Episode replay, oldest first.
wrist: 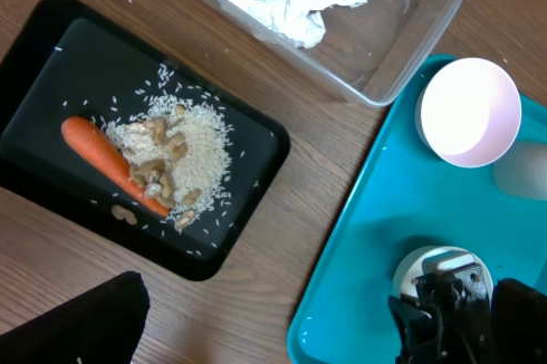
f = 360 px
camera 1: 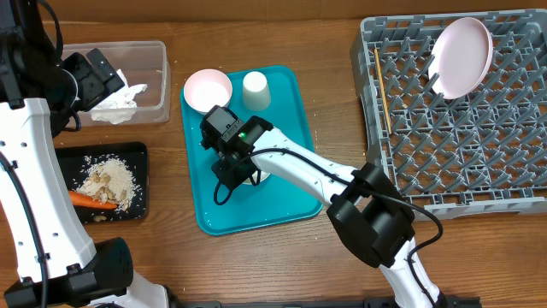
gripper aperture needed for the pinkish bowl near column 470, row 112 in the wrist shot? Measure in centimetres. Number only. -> 11.6
